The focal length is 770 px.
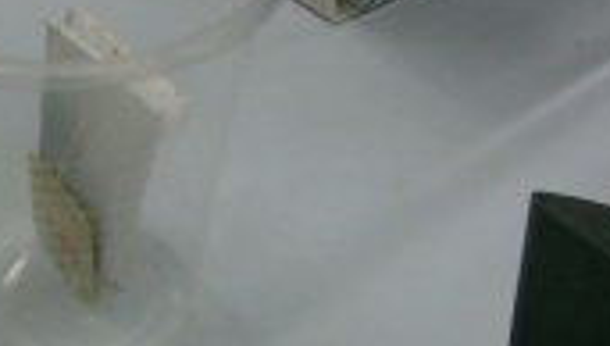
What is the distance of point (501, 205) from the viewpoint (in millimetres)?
224

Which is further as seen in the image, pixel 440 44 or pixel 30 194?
pixel 440 44

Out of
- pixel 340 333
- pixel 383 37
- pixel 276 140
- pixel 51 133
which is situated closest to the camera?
pixel 51 133

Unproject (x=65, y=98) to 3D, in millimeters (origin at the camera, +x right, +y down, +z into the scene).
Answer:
(-31, -10, 97)

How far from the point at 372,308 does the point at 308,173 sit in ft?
0.153

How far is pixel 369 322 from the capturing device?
0.620ft

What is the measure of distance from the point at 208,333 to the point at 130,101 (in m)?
0.091

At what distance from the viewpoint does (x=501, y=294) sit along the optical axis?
0.202 metres

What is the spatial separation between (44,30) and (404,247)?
0.350 feet

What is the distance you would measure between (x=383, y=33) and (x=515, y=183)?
7.4cm

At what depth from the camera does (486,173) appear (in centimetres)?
23.3

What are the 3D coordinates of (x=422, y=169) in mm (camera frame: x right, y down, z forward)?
(32, -1, 229)

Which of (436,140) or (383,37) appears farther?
(383,37)

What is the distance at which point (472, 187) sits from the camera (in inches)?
8.97

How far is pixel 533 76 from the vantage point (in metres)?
0.268

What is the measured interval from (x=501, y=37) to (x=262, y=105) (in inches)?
3.70

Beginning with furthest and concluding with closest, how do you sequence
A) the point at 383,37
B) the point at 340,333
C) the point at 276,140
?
1. the point at 383,37
2. the point at 276,140
3. the point at 340,333

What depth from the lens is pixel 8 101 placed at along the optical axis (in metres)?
0.096

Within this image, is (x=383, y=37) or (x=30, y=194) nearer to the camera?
(x=30, y=194)

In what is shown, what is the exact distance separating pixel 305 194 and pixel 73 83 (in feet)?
0.417

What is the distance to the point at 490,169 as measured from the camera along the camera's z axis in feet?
0.767

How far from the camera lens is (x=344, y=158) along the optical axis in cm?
22.8

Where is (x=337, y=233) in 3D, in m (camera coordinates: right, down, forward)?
(0.008, 0.016, 0.207)
